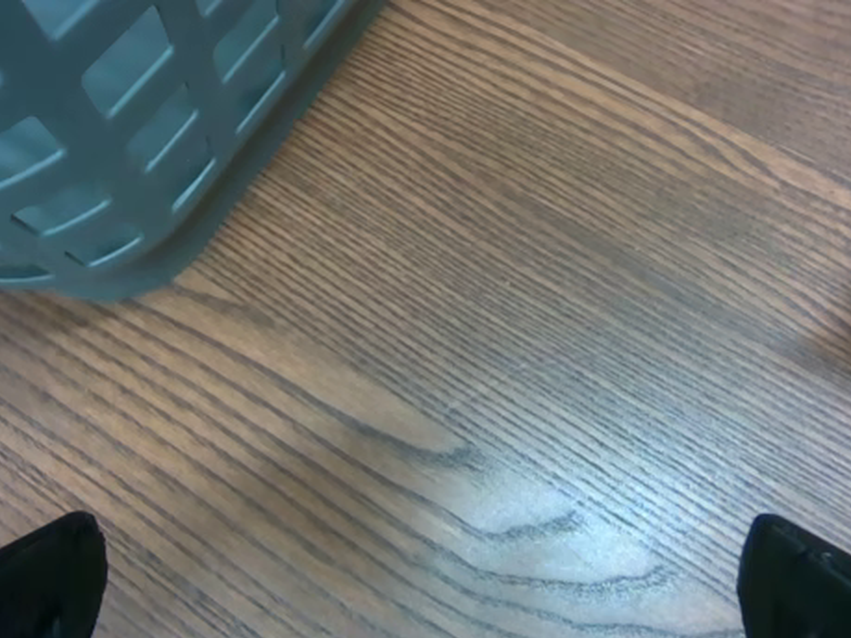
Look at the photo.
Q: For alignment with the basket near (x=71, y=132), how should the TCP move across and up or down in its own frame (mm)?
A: The gripper should go 68 mm left and 56 mm up.
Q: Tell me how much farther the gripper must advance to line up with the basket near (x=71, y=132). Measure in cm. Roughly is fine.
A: Around 5 cm forward.
